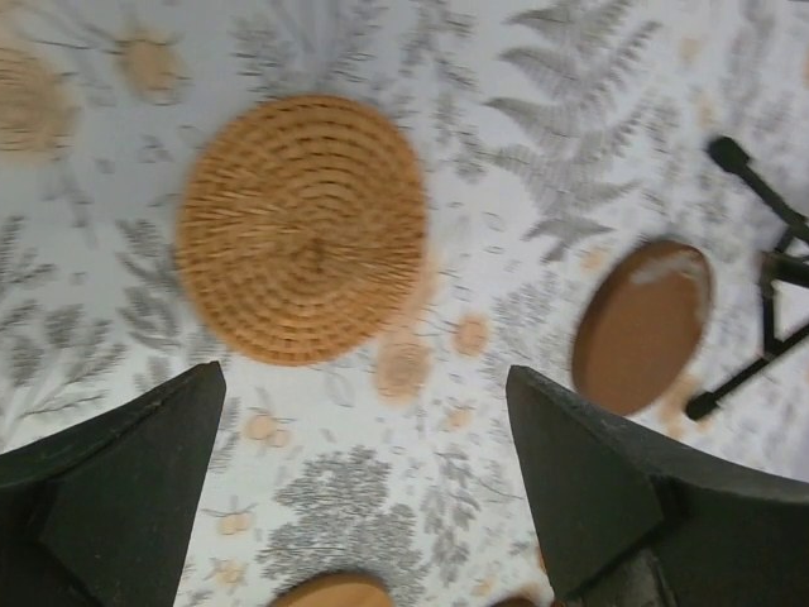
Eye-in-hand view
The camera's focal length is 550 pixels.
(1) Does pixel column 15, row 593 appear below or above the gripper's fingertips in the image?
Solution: Below.
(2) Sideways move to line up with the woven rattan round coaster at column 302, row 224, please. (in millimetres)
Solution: 22 millimetres left.
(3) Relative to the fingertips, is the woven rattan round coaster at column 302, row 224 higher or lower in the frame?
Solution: Higher.
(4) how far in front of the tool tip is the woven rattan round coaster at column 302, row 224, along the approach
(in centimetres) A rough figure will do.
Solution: Approximately 6 centimetres.
